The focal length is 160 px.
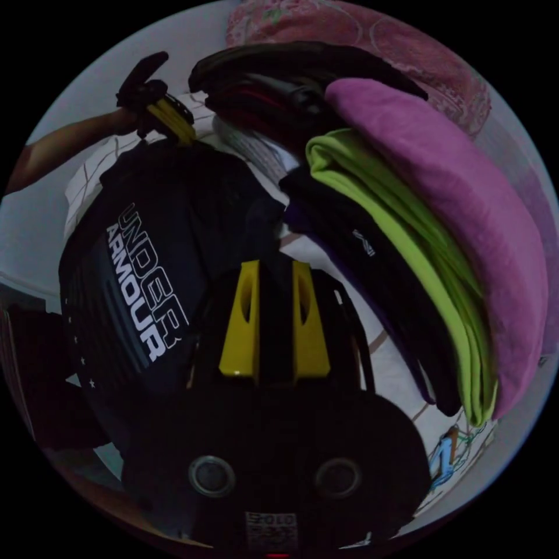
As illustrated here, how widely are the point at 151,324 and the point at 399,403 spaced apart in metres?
0.530

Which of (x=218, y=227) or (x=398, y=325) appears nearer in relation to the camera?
(x=398, y=325)

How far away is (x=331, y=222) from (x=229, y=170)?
264mm

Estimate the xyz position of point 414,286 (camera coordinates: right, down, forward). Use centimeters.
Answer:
(14.8, 0.2, 14.0)

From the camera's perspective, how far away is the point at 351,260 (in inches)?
8.08

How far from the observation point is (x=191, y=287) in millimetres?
256

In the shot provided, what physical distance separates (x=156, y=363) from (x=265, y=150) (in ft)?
1.512

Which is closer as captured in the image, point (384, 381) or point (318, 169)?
point (318, 169)

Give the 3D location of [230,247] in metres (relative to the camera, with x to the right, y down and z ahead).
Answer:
(-0.080, -0.064, 0.268)

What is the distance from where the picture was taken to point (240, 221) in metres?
0.274

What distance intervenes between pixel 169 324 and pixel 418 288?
361mm

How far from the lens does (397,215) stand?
0.433 ft

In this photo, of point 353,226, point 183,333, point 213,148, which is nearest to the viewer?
point 353,226

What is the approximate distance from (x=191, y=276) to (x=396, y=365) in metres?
0.430

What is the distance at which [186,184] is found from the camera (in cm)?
29.4

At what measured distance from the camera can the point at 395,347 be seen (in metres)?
0.268

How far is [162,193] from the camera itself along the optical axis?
0.955ft

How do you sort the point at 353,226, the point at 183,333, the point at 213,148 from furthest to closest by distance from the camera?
the point at 213,148 → the point at 183,333 → the point at 353,226

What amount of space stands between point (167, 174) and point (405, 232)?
19.28 inches

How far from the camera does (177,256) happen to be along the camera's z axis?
267 millimetres

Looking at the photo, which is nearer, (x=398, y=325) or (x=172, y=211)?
(x=398, y=325)

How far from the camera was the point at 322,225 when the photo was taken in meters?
0.215

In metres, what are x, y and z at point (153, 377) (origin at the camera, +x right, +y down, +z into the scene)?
(-0.232, 0.173, 0.225)
